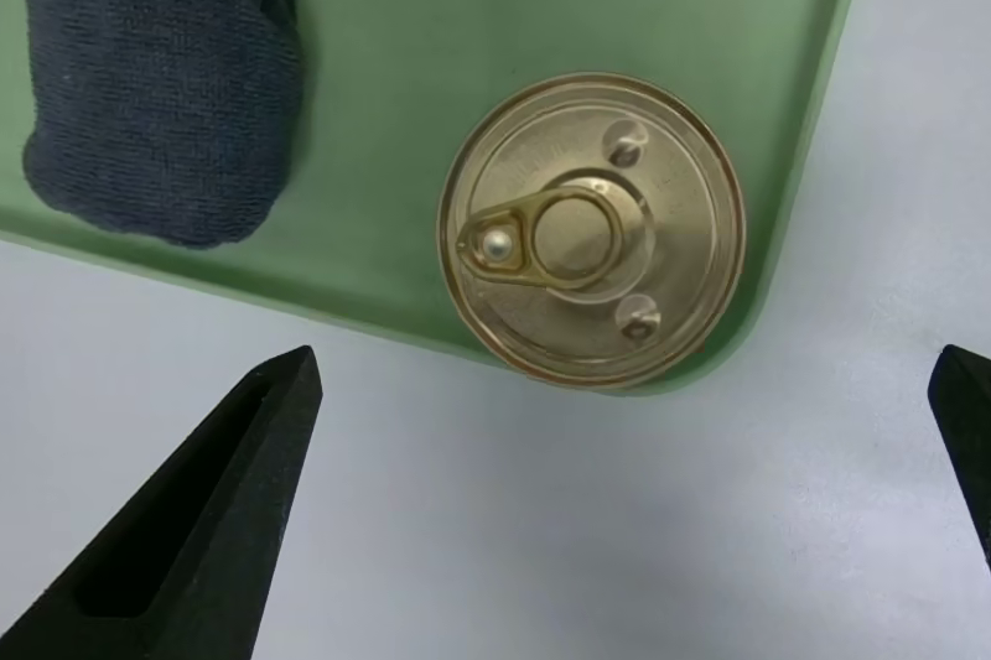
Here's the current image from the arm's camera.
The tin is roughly 2.7 inches across.
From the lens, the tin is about 7.2 inches away.
